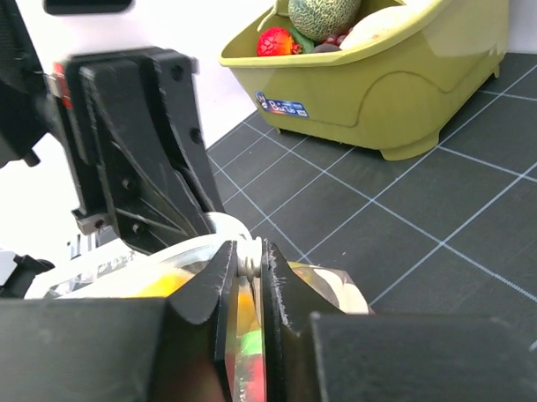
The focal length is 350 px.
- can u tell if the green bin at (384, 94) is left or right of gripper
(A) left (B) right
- B
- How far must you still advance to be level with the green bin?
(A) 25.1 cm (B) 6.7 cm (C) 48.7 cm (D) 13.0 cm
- A
